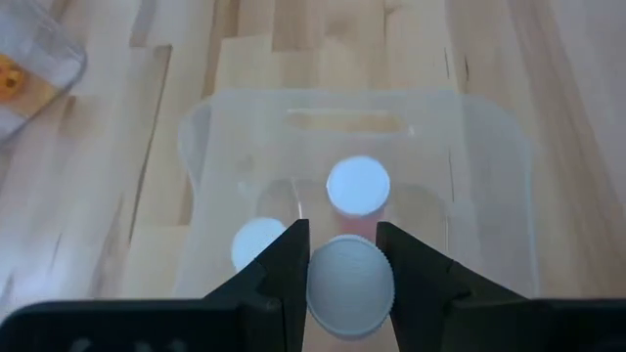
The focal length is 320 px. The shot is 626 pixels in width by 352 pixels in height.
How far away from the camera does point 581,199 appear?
187 mm

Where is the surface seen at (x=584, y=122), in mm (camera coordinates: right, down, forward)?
(172, -36, 200)

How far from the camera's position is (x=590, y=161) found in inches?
7.56

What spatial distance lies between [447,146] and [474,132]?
0.81 inches

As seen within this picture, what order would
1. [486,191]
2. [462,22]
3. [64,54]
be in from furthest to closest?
[64,54] → [462,22] → [486,191]

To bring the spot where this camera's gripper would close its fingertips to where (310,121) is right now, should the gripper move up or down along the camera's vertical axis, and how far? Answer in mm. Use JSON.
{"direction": "up", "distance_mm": 60}

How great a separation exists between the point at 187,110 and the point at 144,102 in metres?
0.041

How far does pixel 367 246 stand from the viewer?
0.088m

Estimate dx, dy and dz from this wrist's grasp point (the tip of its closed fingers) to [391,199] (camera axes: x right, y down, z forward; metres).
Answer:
(0.038, -0.006, 0.093)

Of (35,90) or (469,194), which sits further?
(35,90)

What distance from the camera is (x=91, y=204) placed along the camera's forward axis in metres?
0.233

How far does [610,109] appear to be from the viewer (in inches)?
7.88

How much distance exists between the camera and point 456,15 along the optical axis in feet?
0.788

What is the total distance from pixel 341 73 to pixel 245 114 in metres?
0.079

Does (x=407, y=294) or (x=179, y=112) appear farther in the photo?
(x=179, y=112)

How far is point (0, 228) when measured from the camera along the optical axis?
237mm

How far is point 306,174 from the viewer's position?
0.216 metres

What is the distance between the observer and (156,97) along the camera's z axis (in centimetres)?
25.5

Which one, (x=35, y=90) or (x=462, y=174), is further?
(x=35, y=90)

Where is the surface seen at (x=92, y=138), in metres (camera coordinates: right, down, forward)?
(-0.179, -0.033, 0.251)

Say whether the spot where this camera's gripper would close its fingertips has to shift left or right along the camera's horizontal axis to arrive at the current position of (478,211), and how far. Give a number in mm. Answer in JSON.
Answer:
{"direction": "right", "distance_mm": 90}

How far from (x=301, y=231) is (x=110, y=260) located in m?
0.188

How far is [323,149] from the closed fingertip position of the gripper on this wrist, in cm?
11.8

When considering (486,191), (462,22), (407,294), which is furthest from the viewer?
(462,22)

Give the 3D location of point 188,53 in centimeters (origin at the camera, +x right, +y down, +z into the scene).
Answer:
(-10.7, -10.6, 26.5)

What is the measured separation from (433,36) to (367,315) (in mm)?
223
